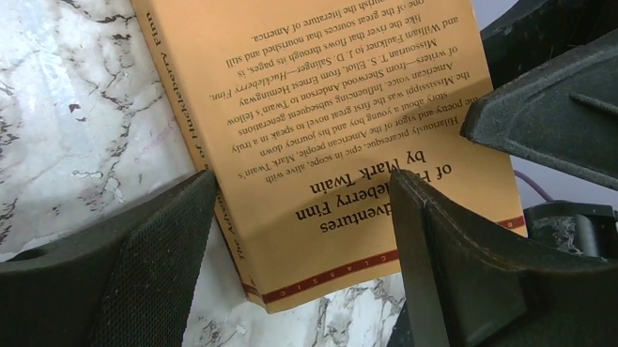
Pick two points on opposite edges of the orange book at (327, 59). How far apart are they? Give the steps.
True span ≈ 11.3 cm
Opposite edges: (174, 109), (472, 12)
Span in pixels = √((472 − 174)² + (109 − 12)²) = 313 px
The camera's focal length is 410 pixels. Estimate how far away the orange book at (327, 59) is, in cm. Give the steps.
Depth = focal length × true span ÷ span in pixels = 410 × 11.3 ÷ 313 = 14.8 cm
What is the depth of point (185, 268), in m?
0.113
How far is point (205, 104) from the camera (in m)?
0.140
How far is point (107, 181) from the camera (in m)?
0.128
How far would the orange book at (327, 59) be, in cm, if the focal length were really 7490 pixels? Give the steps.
Depth = focal length × true span ÷ span in pixels = 7490 × 11.3 ÷ 313 = 270.4 cm
